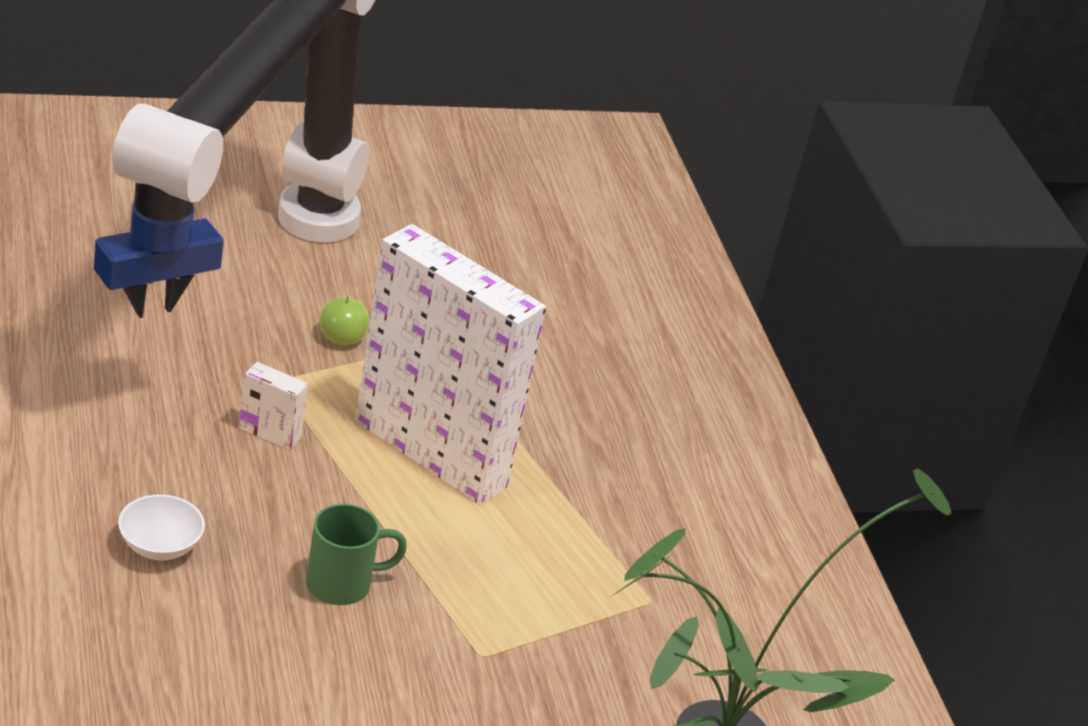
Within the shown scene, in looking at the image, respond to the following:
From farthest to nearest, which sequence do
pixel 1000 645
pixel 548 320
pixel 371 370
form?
pixel 1000 645
pixel 548 320
pixel 371 370

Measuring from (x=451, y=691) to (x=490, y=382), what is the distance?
0.37m

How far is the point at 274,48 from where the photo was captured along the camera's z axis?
250.8 centimetres

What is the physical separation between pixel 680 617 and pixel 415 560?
1.029 feet

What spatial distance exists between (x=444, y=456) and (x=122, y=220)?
2.095ft

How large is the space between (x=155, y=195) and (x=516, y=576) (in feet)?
1.96

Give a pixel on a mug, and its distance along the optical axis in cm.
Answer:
(347, 553), 233.8 cm

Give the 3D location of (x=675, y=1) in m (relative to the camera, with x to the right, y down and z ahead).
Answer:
(0.339, -0.934, 5.505)

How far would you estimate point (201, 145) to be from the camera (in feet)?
7.64

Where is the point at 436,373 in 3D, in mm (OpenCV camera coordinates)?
(-127, 13, 2511)

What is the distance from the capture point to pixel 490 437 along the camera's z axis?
8.189 ft

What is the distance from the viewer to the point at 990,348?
12.450 feet

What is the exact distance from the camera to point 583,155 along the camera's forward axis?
3.23m

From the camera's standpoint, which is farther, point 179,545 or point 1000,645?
point 1000,645

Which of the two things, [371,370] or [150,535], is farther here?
[371,370]

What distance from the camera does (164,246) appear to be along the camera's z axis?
2.40 meters

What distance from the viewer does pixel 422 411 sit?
255.4 centimetres

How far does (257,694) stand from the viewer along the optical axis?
2260 mm
